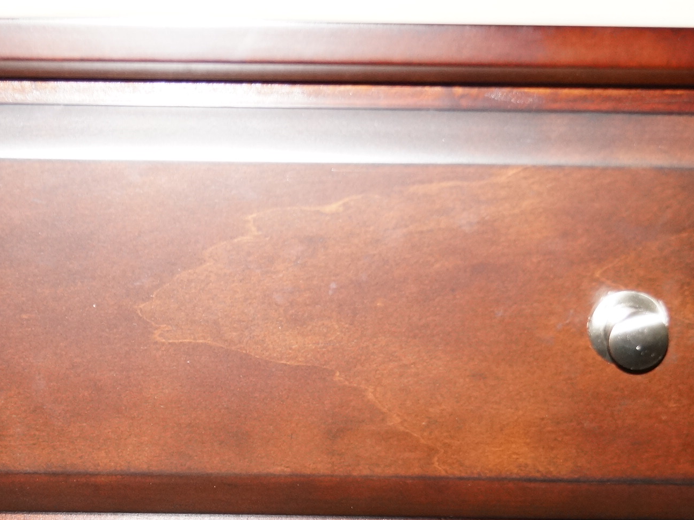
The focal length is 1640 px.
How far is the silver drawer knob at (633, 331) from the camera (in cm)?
81.0
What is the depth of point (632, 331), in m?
0.795
